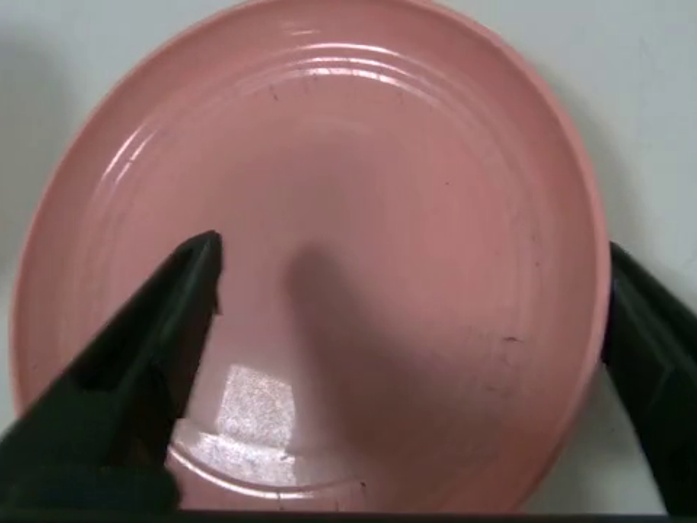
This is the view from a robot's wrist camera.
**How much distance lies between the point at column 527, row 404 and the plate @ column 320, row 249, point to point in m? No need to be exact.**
approx. 0.08 metres

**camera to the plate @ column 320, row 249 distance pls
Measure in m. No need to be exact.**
approx. 0.15 metres

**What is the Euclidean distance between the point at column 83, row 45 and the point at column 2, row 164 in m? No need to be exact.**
approx. 0.06 metres

